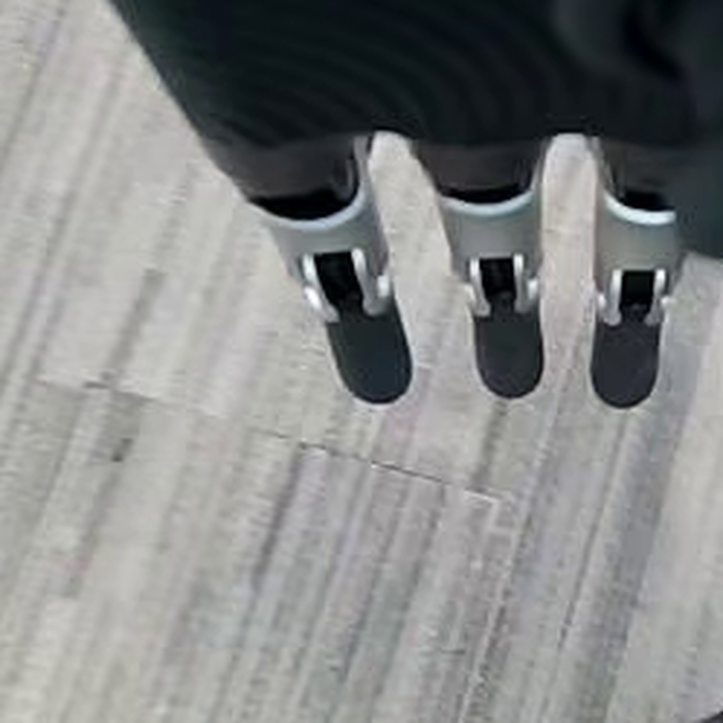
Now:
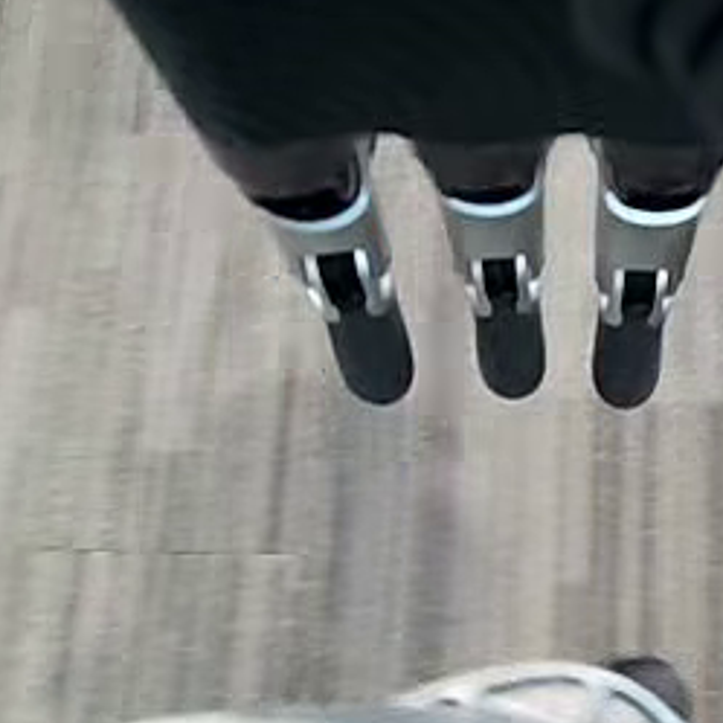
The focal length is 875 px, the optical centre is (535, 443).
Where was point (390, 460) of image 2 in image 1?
[606, 421]
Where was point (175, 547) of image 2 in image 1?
[387, 461]
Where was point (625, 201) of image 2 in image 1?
on the gripper
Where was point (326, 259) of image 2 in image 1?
on the gripper
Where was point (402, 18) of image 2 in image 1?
on the gripper
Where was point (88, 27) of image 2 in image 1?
out of view
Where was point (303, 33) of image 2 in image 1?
on the gripper
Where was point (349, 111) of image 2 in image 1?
on the gripper
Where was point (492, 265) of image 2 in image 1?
on the gripper
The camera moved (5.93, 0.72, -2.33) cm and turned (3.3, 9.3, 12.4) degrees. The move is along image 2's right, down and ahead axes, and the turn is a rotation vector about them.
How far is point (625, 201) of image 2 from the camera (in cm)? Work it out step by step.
In image 1: it moves with the camera, so can't triangulate
Depth by eye ~ 14.0 cm
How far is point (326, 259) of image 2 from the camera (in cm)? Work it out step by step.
In image 1: it moves with the camera, so can't triangulate
Depth by eye ~ 14.2 cm
